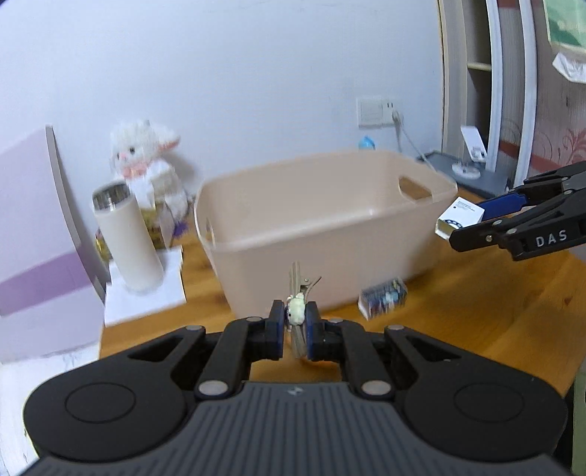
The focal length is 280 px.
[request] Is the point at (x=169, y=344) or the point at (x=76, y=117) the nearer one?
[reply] The point at (x=169, y=344).
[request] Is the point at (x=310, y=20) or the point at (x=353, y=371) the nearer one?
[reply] The point at (x=353, y=371).
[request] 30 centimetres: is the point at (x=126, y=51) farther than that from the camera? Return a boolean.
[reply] True
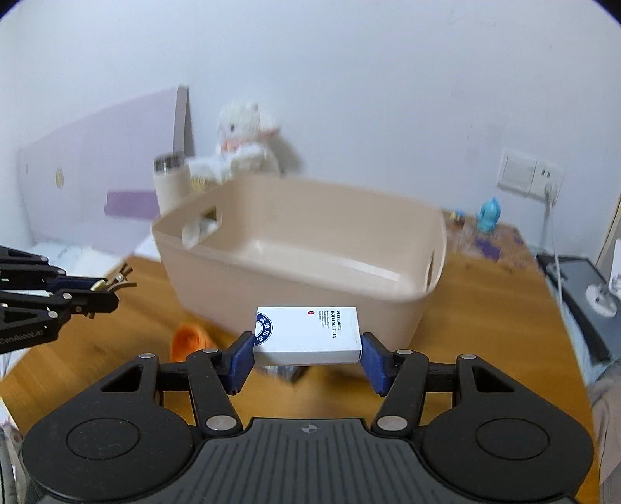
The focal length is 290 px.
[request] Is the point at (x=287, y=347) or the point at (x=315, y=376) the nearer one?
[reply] The point at (x=287, y=347).
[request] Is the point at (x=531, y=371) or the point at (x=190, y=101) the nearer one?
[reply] The point at (x=531, y=371).
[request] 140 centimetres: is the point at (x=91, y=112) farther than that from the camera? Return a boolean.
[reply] False
